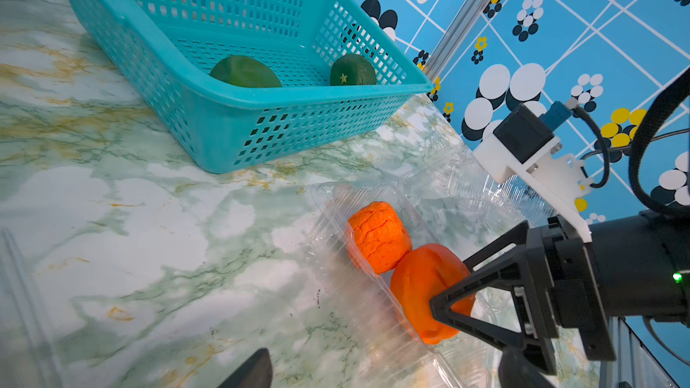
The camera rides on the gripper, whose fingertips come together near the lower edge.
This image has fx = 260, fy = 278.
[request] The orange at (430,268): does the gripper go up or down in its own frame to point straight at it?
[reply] For pointing at the orange at (430,268), the required vertical shift in the gripper's own frame is down.
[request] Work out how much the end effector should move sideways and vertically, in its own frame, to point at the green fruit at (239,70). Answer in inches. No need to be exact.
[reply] Go 5 in to the left and 4 in up.
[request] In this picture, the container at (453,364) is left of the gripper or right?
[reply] That's right.
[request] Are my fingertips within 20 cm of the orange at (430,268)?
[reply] yes
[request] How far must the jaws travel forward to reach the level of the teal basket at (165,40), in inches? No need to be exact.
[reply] Estimated 4 in.
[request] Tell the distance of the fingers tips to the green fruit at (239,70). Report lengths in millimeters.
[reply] Approximately 247 mm.
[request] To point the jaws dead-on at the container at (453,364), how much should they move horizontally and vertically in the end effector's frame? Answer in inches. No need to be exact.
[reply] In gripper coordinates, pointing the fingers straight at the container at (453,364) calls for a shift of 3 in to the right and 6 in down.
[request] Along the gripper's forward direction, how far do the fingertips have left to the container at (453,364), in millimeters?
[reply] I'd say 104 mm.
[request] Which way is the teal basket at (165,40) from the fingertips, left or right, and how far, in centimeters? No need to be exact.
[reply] Something like 12 cm to the left.
